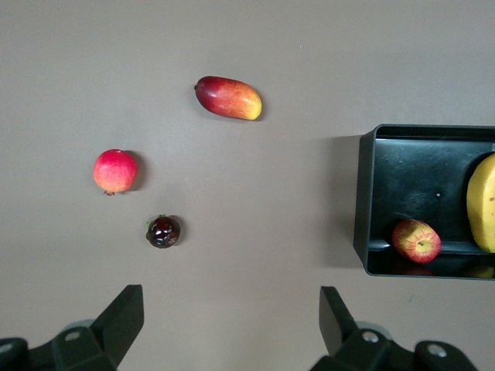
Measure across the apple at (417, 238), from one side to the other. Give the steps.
Physical size: about 6.6 cm
Edge pixels: (402, 254), (430, 226)
Size in pixels = sqrt((430 - 402)^2 + (254 - 226)^2) = 40 px
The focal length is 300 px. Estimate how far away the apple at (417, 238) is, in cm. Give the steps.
Depth = focal length * physical size / size in pixels = 300 * 6.6 / 40 = 49.5 cm
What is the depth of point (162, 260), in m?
0.609
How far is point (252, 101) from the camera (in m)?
0.516
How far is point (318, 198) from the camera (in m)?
0.574
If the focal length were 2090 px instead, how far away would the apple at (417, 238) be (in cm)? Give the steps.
Depth = focal length * physical size / size in pixels = 2090 * 6.6 / 40 = 344.9 cm
